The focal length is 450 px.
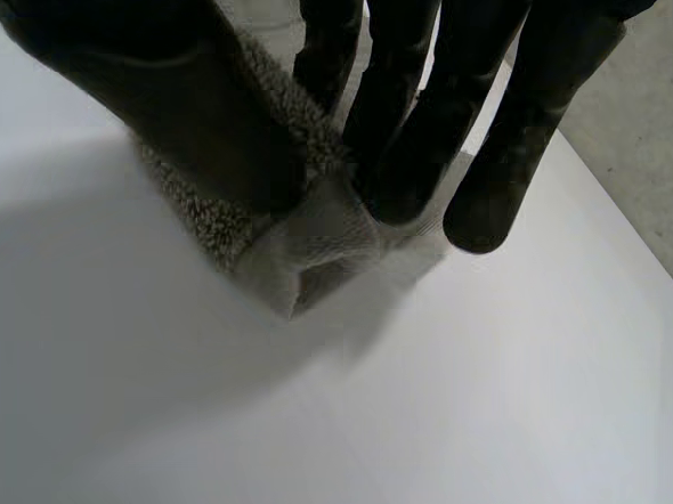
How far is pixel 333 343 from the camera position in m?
0.222

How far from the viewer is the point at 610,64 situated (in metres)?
0.506

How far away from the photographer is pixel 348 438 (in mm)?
206

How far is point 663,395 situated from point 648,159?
277mm

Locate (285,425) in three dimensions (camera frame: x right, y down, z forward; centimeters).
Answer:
(-2.2, 7.5, 19.3)

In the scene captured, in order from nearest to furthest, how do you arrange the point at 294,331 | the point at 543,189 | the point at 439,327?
1. the point at 294,331
2. the point at 439,327
3. the point at 543,189

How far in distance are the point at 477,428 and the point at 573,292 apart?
0.603 feet

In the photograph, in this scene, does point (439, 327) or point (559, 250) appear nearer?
point (439, 327)

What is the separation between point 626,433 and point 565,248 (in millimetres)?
158

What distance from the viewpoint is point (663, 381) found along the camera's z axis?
0.392 meters

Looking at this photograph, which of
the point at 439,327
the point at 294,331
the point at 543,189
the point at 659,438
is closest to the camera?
the point at 294,331

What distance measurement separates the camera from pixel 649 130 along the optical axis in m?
0.503

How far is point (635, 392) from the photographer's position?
35.8 centimetres

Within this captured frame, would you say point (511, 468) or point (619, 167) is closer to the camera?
point (511, 468)

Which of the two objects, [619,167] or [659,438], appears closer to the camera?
[659,438]

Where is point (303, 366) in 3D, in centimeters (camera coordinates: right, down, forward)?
(-1.5, 5.3, 20.8)

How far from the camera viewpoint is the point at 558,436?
0.285 metres

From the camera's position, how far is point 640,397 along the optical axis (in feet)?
1.176

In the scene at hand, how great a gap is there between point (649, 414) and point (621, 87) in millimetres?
361

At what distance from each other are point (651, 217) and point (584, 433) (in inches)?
13.68

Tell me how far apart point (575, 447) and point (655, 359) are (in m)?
0.179

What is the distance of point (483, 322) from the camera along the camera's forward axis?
0.294m

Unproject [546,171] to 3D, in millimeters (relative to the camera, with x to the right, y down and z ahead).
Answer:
(218, -83, 462)
